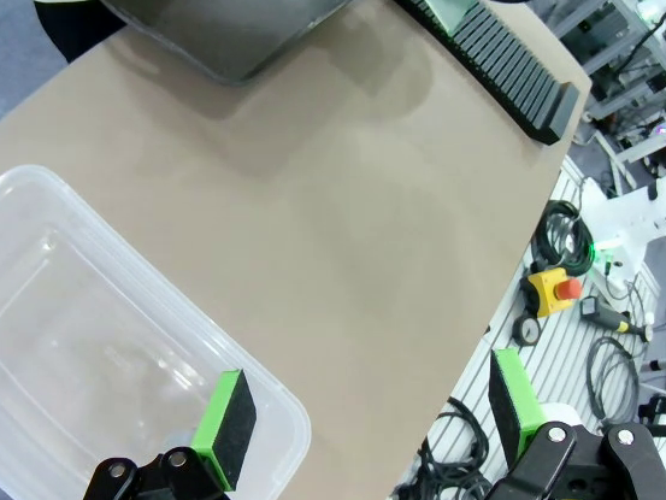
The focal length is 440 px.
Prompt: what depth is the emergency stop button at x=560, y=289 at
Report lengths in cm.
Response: 71.6 centimetres

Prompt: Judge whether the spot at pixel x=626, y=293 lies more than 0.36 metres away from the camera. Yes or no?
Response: yes

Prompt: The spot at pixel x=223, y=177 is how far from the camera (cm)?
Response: 45.7 centimetres

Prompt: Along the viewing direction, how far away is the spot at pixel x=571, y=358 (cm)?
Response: 79.2 centimetres

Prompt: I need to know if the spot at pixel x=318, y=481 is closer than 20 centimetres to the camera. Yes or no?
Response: no

